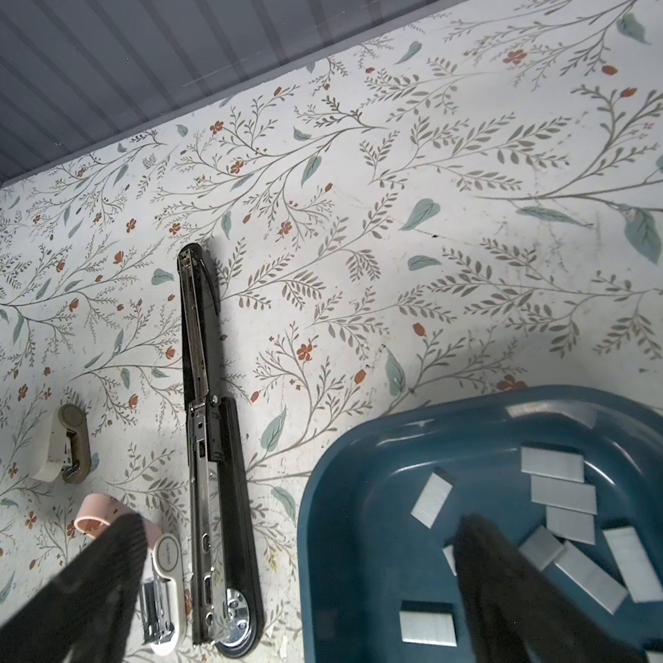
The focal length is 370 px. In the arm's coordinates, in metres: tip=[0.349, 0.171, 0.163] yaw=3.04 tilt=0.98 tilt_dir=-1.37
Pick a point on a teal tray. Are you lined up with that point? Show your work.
Teal tray: pixel (335, 504)
Where the gripper would land if it went straight down: (401, 522)
Error right in the image ≈ -0.027 m
Error up in the image ≈ 0.008 m
Image right, in the arm's axes = (cos(yaw), sin(yaw)) = (cos(3.04), sin(3.04)) = (-0.995, 0.101)
Image up, in the arm's axes = (-sin(yaw), cos(yaw)) = (-0.101, -0.995)
Move = error right * image right + error up * image up = -0.027 * (-0.995, 0.101) + 0.008 * (-0.101, -0.995) = (0.026, -0.011) m
Goal = tip + move = (0.349, 0.171) + (0.026, -0.011) = (0.375, 0.160) m
Length of the move = sqrt(0.026^2 + (-0.011)^2) = 0.028 m
Lined up (within 0.02 m)? 0.028 >= 0.02, so no
